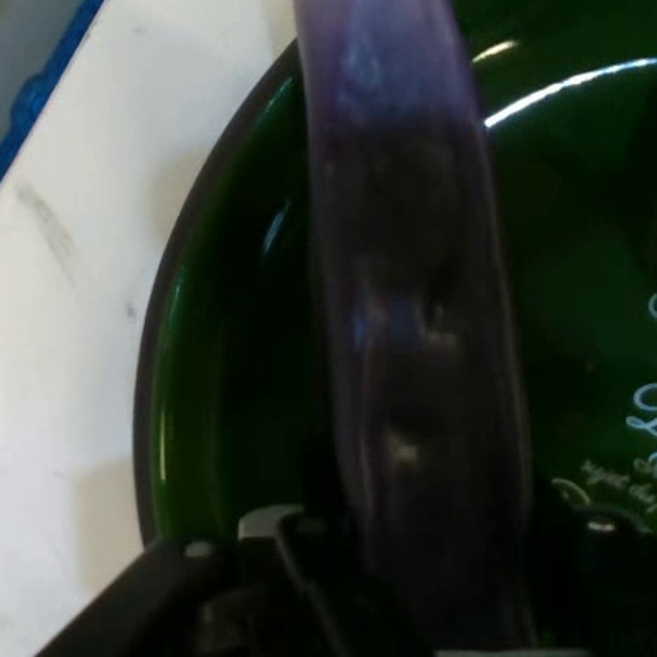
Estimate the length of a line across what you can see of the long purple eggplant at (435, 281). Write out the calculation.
Actual span ≈ 2.8 cm
Edge pixels: (322, 295), (502, 273)
Apparent span = √((502 − 322)² + (295 − 273)²) = 181 px
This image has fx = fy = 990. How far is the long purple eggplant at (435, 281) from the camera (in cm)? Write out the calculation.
Depth = focal length × actual span ÷ apparent span = 990 × 2.8 ÷ 181 = 15.3 cm
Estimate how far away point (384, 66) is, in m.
0.160
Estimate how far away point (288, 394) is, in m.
0.220
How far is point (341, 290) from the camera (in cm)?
15.8
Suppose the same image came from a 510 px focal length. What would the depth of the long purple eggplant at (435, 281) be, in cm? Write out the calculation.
Depth = focal length × actual span ÷ apparent span = 510 × 2.8 ÷ 181 = 7.9 cm
